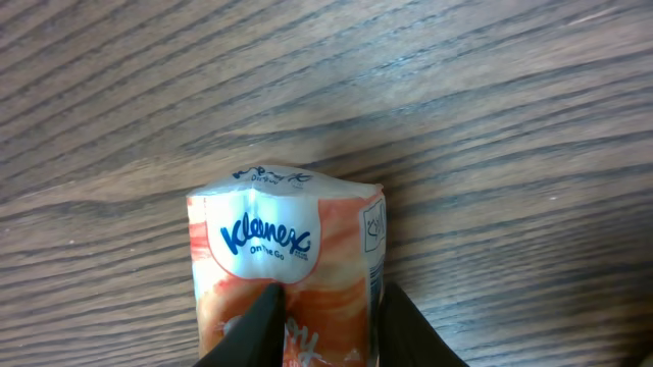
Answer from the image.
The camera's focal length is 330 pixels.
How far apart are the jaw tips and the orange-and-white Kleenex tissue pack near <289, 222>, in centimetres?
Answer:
2.9
